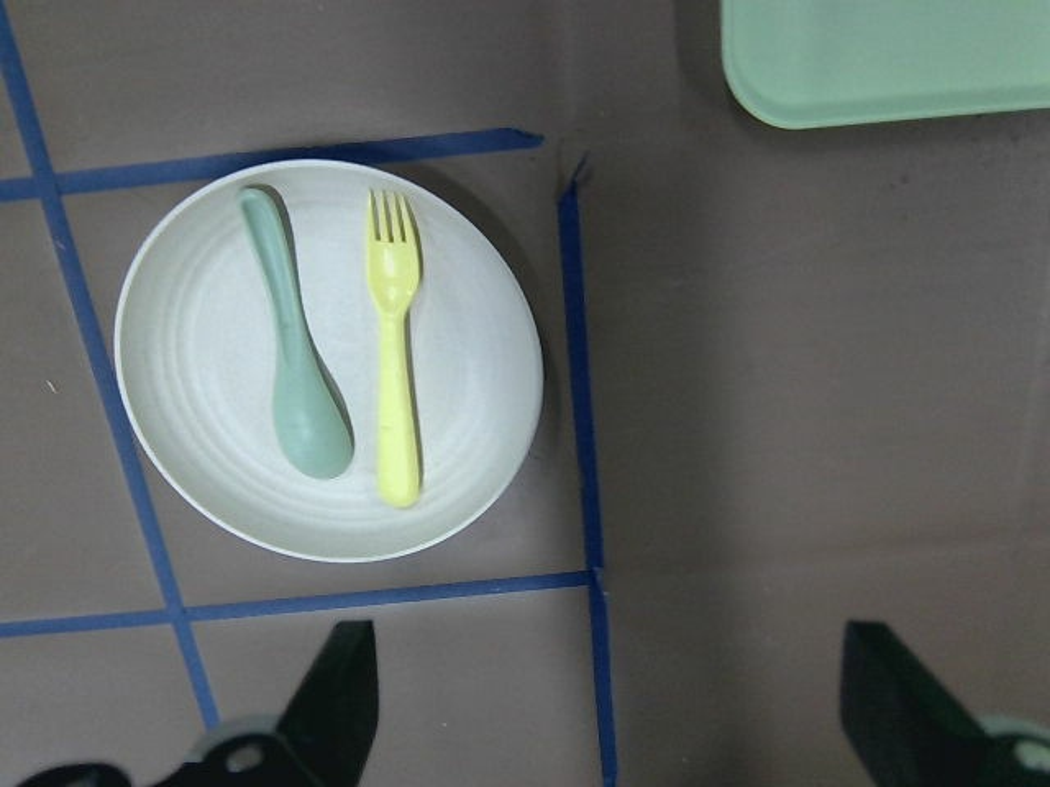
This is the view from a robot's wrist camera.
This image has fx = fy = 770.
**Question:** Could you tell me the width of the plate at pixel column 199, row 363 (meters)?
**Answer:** I'd put it at 0.204 m.

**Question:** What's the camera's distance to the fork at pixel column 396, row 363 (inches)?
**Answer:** 14.9 in, roughly.

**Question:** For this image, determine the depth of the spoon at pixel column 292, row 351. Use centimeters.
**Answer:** Estimated at 37.9 cm.

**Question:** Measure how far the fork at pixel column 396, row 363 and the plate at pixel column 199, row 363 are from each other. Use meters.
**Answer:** Looks like 0.102 m.

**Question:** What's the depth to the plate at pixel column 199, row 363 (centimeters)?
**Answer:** Close to 38.7 cm.

